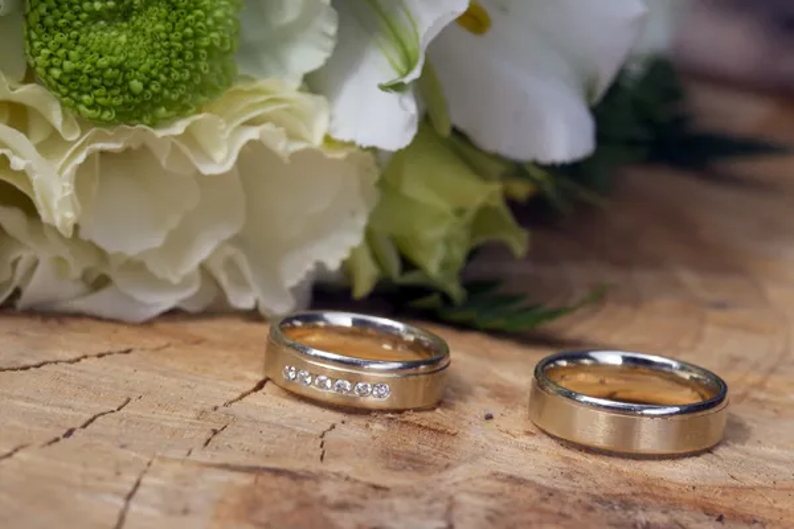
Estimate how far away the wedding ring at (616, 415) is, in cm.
20.9
